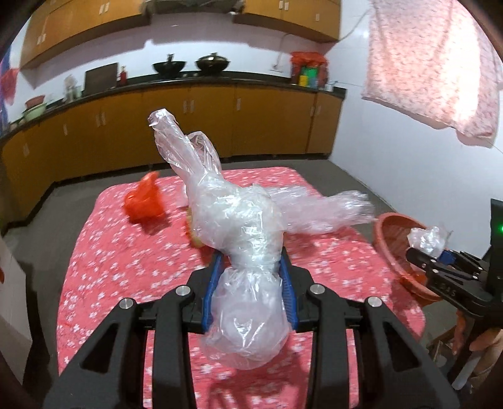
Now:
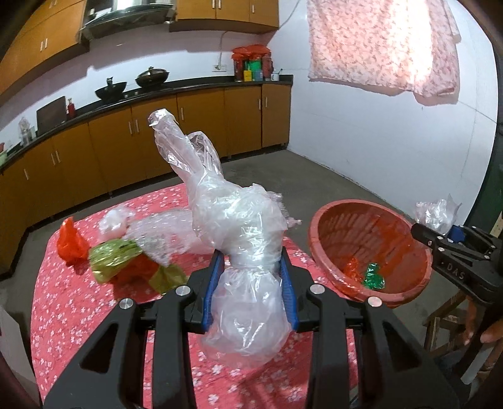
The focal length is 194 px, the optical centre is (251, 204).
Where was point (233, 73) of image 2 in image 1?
[289, 75]
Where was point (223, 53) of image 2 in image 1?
[282, 55]
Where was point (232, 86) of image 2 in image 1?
[287, 88]
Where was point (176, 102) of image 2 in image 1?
[234, 91]
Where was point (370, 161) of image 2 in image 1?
[406, 187]
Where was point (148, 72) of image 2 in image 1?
[211, 57]
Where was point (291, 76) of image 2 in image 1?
[344, 90]
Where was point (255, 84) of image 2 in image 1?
[310, 91]
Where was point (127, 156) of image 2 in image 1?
hidden
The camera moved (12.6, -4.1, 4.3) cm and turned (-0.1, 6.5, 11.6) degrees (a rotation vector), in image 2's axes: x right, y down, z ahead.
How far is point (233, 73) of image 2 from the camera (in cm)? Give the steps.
In image 1: (289, 75)
Lens distortion: too large to triangulate
Estimated depth ≈ 187.6 cm
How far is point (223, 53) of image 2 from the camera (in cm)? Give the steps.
In image 1: (282, 55)
Lens distortion: too large to triangulate
Estimated depth ≈ 168.8 cm
